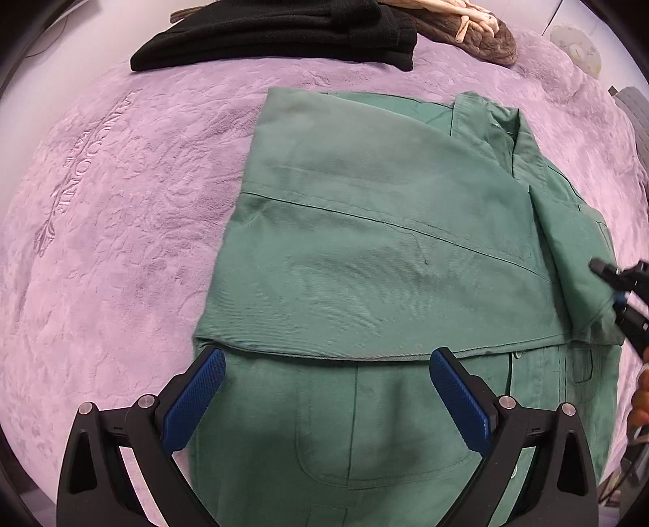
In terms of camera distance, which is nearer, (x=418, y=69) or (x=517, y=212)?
(x=517, y=212)

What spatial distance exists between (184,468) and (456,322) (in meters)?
0.211

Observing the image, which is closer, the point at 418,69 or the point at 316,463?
the point at 316,463

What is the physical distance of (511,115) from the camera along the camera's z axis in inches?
8.53

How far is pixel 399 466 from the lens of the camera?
0.123 m

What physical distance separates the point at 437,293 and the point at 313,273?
0.255 feet

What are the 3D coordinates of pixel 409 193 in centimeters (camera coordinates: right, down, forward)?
(5.8, -5.6, 16.2)

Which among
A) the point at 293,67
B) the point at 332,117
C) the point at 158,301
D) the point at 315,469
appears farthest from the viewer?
the point at 293,67

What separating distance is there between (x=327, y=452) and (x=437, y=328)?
10.1 cm

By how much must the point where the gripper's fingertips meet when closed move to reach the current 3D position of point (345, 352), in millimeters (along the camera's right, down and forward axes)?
(10, 6, -3)

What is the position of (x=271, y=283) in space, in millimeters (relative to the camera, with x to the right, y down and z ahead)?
(-29, 5, 133)

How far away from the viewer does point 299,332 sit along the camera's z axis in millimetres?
125

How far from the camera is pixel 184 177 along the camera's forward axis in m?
0.172

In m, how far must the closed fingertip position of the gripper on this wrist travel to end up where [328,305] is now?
0.018

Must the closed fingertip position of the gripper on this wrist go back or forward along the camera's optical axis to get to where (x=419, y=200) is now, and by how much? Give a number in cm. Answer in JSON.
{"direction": "forward", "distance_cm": 3.1}

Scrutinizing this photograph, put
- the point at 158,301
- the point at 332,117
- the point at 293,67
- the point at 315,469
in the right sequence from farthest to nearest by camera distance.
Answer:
the point at 293,67 > the point at 332,117 > the point at 158,301 > the point at 315,469

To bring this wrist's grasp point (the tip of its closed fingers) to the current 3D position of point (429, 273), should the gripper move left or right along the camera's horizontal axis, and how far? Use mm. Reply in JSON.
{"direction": "right", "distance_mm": 65}

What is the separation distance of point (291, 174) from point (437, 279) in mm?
117

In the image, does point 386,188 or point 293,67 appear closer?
point 386,188

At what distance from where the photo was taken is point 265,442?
0.401 feet

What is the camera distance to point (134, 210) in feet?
0.529

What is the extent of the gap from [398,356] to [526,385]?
0.125 meters

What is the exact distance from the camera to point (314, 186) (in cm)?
15.4

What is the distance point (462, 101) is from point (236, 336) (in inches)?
12.51

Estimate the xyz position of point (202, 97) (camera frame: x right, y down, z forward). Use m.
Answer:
(-0.136, -0.196, 0.201)

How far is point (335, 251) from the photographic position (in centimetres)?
14.1

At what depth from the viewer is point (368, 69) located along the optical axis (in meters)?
0.235
